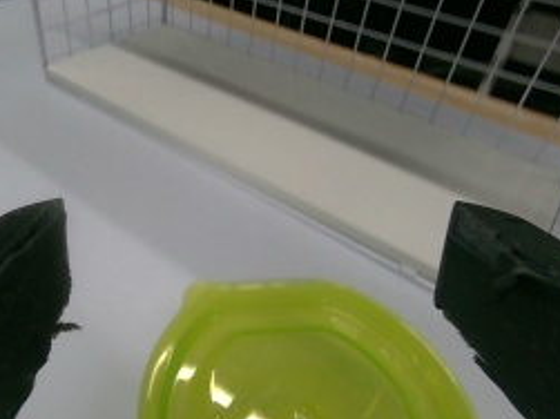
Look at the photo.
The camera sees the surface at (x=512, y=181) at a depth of 35.9 centimetres.
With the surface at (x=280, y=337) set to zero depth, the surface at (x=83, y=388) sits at 2.9 centimetres.
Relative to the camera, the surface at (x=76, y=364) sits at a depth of 21.2 centimetres.
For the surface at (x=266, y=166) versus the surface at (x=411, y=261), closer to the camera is the surface at (x=411, y=261).
